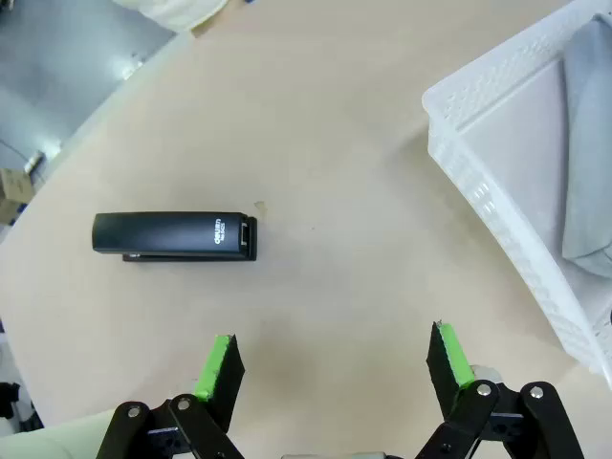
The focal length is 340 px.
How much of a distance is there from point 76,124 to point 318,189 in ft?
5.926

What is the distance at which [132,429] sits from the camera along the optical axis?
80 mm

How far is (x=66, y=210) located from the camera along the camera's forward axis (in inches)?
11.68

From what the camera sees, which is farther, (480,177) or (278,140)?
(278,140)

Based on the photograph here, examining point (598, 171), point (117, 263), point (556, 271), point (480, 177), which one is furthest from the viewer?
point (117, 263)

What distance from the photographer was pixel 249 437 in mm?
245

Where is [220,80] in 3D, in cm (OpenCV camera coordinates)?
(-8.4, -14.9, 28.0)

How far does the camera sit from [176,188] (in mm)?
275

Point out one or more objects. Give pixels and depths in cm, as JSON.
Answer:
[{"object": "stapler", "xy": [175, 235], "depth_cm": 21.6}]

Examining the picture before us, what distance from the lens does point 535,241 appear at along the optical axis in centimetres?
15.8

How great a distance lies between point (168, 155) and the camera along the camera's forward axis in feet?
0.918

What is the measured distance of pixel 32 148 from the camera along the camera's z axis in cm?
149.2

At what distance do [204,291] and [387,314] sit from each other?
0.142m

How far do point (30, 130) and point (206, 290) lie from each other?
7.161 feet

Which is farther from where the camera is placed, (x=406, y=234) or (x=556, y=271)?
(x=406, y=234)

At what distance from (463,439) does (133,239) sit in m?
0.220

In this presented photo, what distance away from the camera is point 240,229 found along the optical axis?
0.224 meters

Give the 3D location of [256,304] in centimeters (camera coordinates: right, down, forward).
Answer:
(-4.2, 4.4, 25.4)
